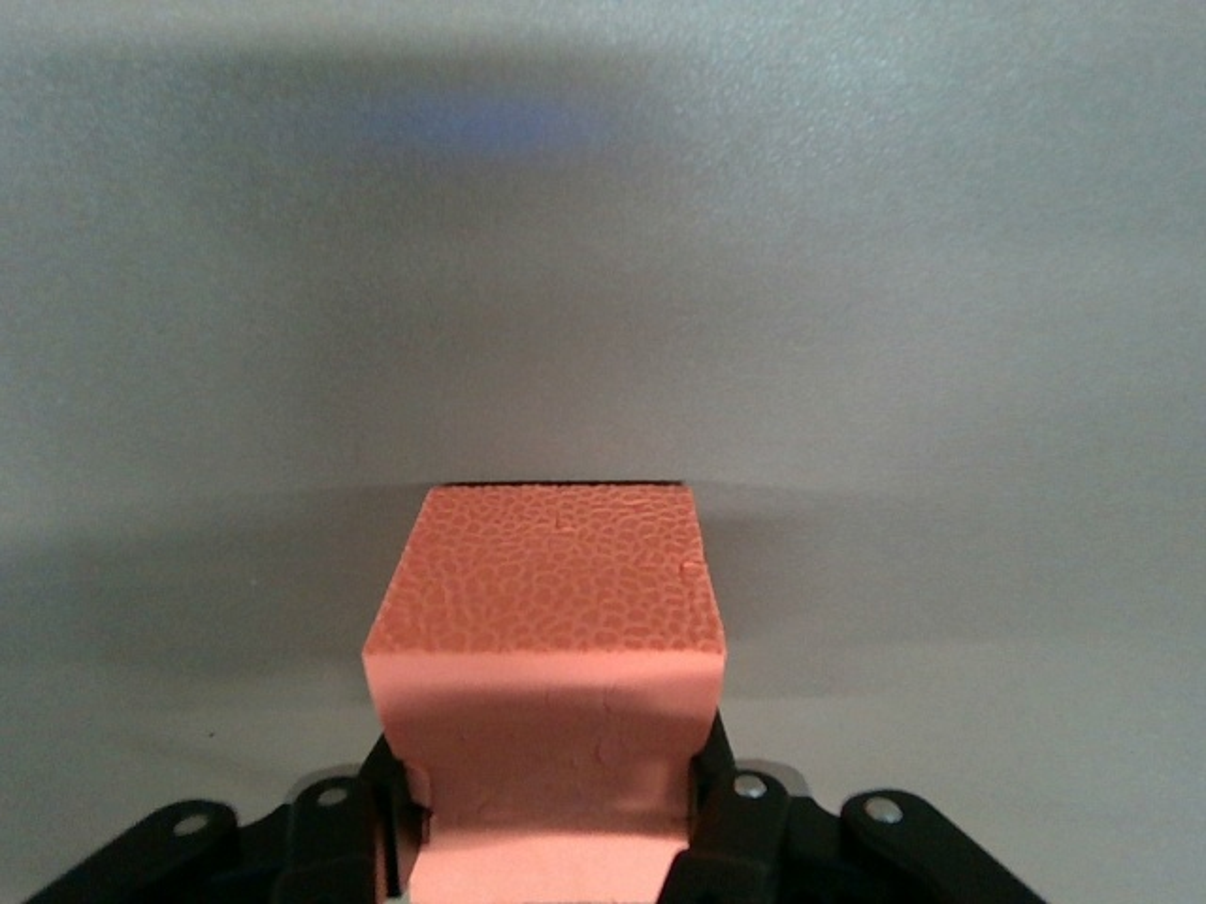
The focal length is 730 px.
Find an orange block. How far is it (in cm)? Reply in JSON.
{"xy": [547, 645], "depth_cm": 11.6}
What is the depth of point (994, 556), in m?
0.18
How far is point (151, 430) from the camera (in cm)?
16.2
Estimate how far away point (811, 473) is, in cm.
17.0
